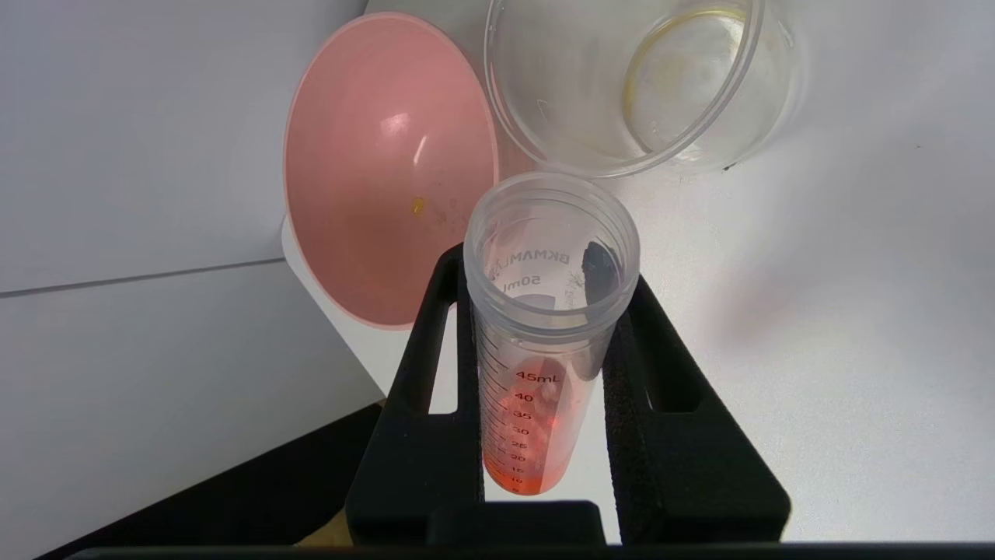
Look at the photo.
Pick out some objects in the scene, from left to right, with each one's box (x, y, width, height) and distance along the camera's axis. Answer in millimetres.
pink bowl: [285, 13, 214, 314], 306 mm
clear plastic cup: [484, 0, 311, 177], 221 mm

